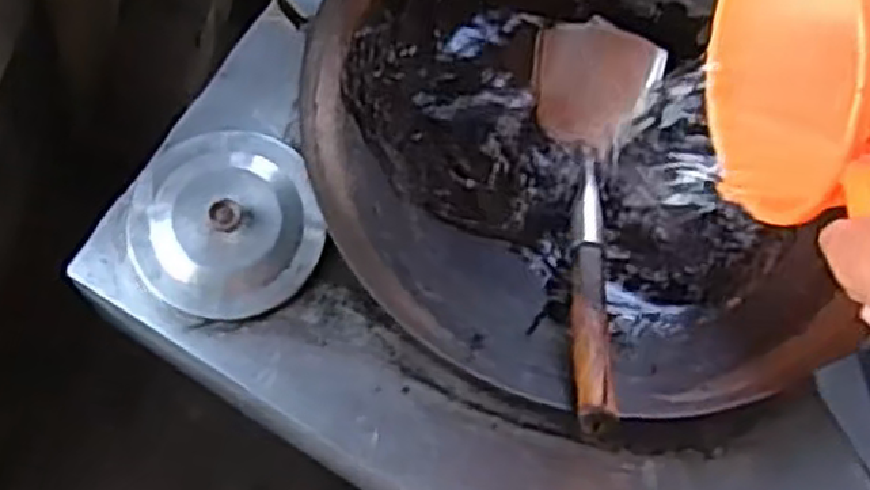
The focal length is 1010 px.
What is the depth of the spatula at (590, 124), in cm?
71.2
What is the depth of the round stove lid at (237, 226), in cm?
74.3
